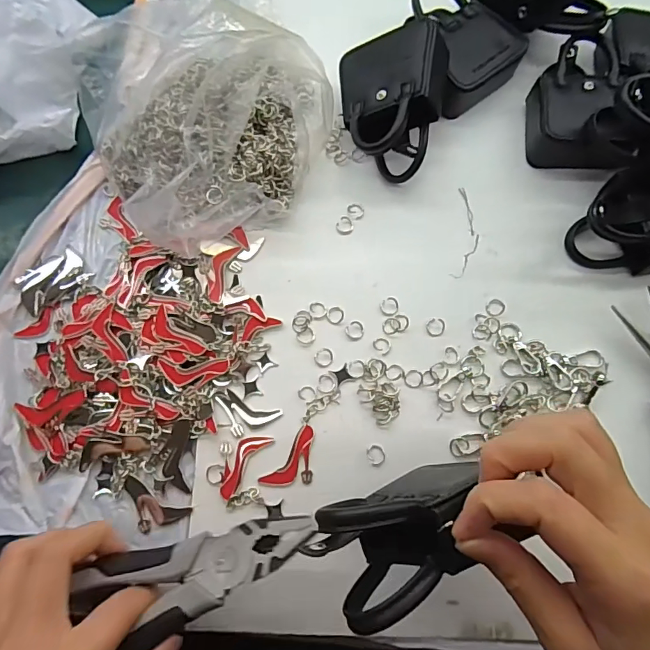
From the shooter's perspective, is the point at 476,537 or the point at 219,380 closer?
the point at 476,537

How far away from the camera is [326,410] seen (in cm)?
30.9

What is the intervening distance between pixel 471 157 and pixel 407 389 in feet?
0.64

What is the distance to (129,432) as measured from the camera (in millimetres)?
299

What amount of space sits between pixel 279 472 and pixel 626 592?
0.19 m

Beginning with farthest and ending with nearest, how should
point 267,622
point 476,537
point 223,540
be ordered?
point 267,622 > point 223,540 > point 476,537

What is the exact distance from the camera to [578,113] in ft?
1.10

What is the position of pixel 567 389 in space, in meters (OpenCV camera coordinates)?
(0.163, 0.044, 0.308)

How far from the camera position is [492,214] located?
34.7cm

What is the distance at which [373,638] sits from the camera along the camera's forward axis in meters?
0.27

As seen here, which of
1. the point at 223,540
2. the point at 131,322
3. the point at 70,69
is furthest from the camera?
the point at 70,69

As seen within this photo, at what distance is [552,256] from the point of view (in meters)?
0.34

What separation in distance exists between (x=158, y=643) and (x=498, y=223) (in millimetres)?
342

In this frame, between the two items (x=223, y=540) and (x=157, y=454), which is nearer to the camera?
(x=223, y=540)

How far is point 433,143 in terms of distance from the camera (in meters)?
0.36

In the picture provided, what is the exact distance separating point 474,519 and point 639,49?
376 millimetres

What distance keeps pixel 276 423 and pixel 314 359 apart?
0.05 meters

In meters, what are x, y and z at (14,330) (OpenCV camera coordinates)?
(-0.220, 0.004, 0.323)

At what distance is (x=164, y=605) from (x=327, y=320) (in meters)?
0.19

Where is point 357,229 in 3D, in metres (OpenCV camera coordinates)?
(0.025, -0.073, 0.347)

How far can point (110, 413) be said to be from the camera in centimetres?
30.1

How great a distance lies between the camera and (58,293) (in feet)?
1.08
